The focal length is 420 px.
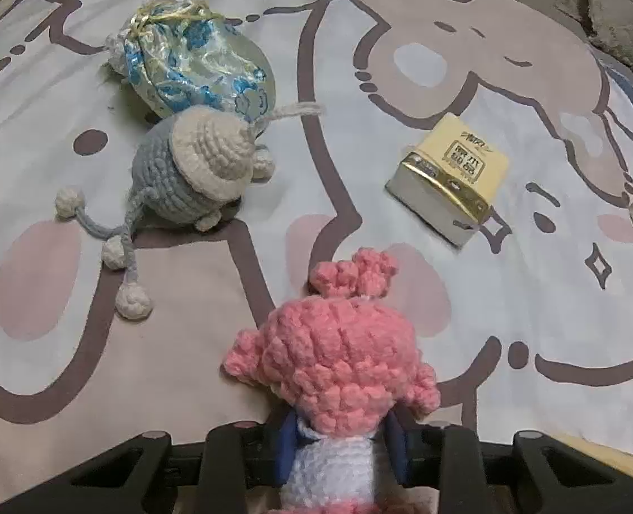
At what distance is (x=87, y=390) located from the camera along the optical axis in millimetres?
140

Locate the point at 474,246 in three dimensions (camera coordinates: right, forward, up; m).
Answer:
(0.090, 0.226, 0.008)

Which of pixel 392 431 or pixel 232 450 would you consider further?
pixel 392 431

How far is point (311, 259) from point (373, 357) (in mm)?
83

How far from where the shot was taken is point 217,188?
169 millimetres

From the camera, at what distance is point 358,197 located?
0.223 metres

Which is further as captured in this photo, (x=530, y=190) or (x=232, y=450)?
(x=530, y=190)

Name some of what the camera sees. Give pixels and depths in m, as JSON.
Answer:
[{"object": "pink crochet doll", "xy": [338, 355], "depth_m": 0.121}]

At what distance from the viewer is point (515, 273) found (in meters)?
0.224

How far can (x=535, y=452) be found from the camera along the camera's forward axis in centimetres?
7.8

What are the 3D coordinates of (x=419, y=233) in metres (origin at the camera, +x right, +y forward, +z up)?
(0.055, 0.220, 0.013)

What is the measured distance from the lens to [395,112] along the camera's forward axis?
0.267 meters

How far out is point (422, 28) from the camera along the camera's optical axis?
34.5 centimetres

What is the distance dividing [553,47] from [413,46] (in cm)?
22.9

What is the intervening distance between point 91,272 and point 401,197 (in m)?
0.161

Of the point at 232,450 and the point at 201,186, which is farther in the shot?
the point at 201,186

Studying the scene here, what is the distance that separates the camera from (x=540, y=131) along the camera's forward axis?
0.304 metres

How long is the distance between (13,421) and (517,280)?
26.3cm
